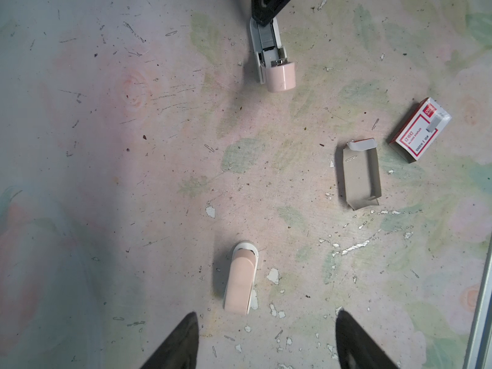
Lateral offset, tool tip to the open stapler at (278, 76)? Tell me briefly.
That's 1.4 cm to the right.
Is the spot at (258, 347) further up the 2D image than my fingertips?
No.
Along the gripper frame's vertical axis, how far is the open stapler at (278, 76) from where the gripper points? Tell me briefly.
Estimate: 9.7 cm up.
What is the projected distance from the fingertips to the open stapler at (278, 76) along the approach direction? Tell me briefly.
Still 15.1 cm.
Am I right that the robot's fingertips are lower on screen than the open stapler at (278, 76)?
Yes.
